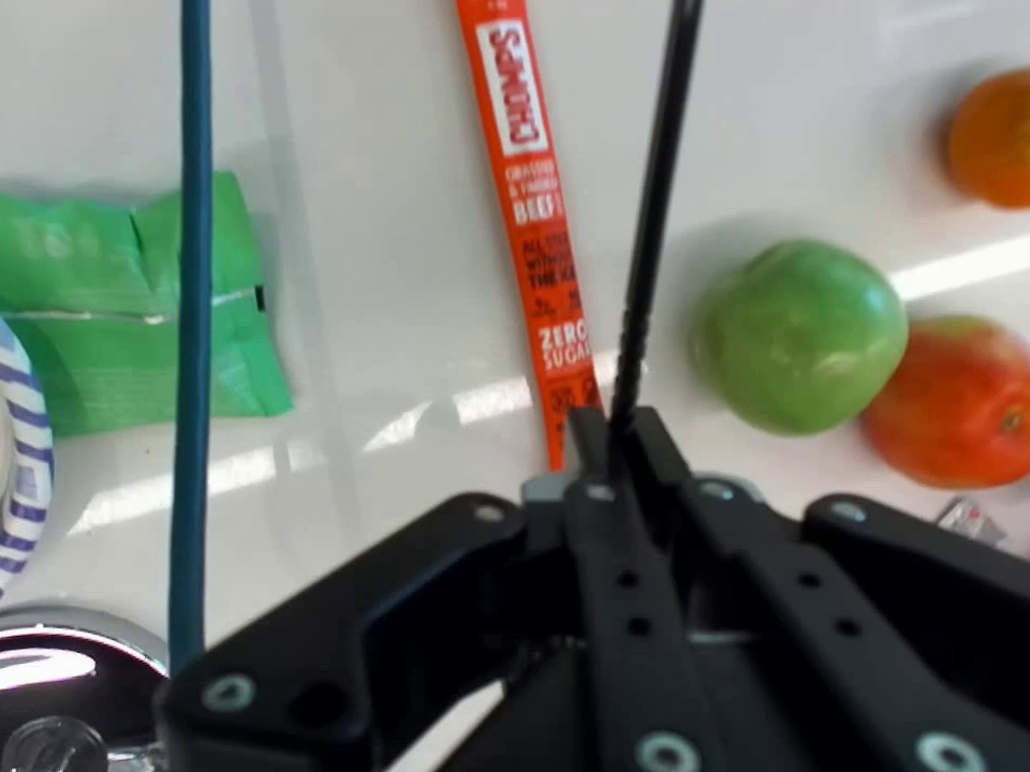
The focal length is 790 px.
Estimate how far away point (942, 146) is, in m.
0.327
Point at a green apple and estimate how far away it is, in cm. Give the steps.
Location: (798, 330)
Endpoints: (730, 405), (869, 265)
Span in pixels = √((869 − 730)² + (405 − 265)²) = 197 px
Physical span ≈ 6.9 cm
Depth = focal length × physical span / span in pixels = 790 × 6.9 / 197 = 27.7 cm
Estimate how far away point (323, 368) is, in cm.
30.5
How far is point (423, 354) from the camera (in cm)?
31.0
